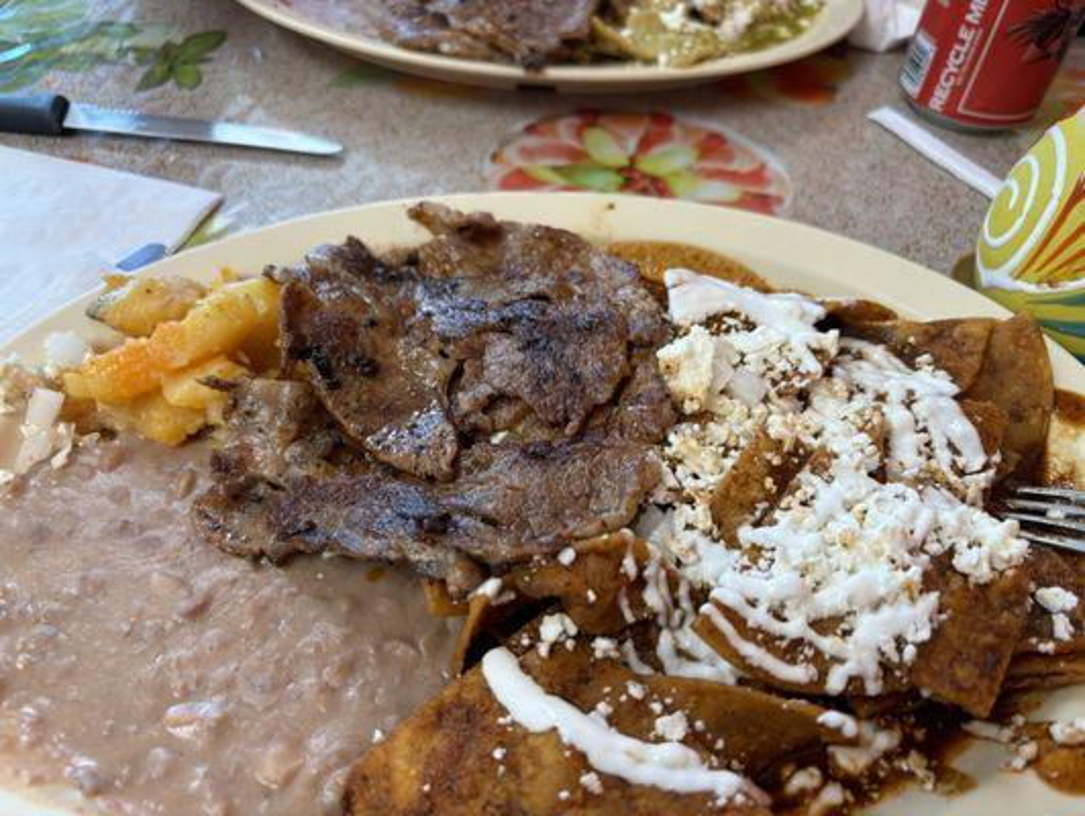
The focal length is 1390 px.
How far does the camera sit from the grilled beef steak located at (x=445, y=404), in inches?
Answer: 14.1
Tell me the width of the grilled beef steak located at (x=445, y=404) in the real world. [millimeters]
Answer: 129
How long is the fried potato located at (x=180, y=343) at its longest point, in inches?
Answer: 2.4
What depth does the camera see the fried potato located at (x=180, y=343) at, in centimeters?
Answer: 36.7
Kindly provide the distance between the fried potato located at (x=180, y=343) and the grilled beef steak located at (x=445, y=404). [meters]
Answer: 0.073
